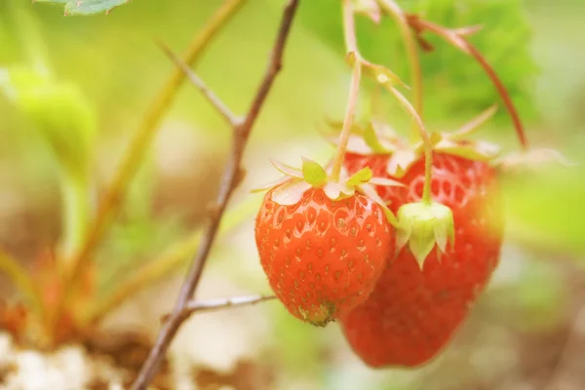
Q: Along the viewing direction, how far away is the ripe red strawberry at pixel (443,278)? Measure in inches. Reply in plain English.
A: I'd say 7.4 in.
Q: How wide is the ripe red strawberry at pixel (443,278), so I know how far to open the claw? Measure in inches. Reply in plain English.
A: It's about 1.3 in across.
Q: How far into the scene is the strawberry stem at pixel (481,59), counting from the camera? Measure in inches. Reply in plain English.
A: 7.6 in, roughly.
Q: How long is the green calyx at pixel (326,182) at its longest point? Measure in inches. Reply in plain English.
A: It's about 0.9 in long.
